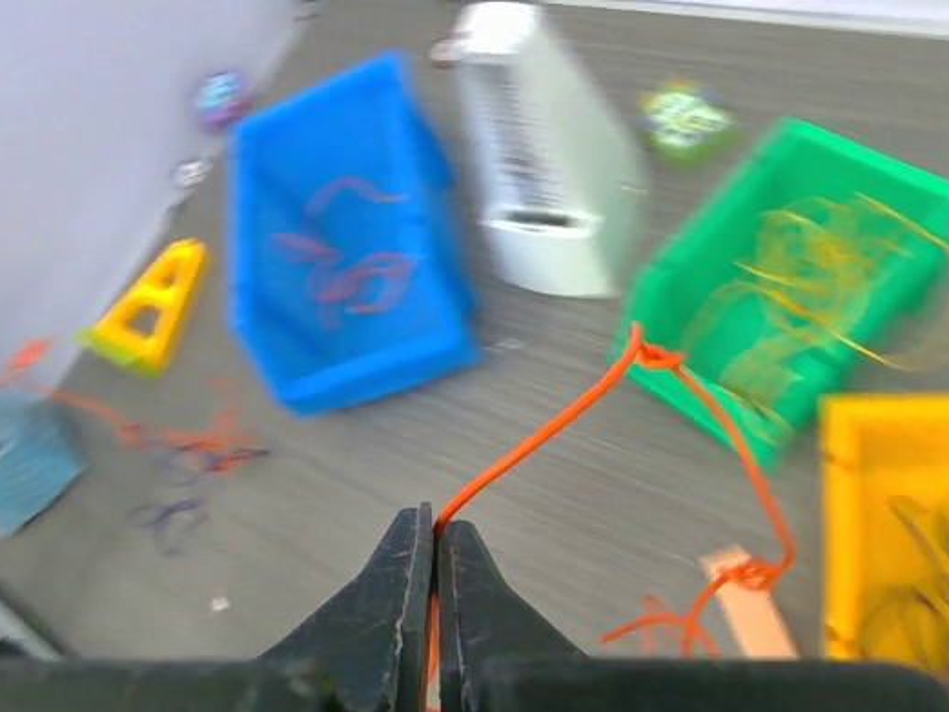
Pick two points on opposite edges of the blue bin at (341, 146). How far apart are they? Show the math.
Actual size: about 25.2 cm
Edges: (309, 92), (371, 399)
Size in the image = sqrt((371 - 309)^2 + (399 - 92)^2) = 313 px
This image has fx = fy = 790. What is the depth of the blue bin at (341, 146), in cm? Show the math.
Depth = focal length * actual size / size in the image = 790 * 25.2 / 313 = 63.6 cm
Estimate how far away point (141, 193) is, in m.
0.853
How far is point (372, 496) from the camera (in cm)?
58.6
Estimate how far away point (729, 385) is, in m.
0.506
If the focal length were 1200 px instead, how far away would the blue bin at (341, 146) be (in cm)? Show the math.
Depth = focal length * actual size / size in the image = 1200 * 25.2 / 313 = 96.6 cm
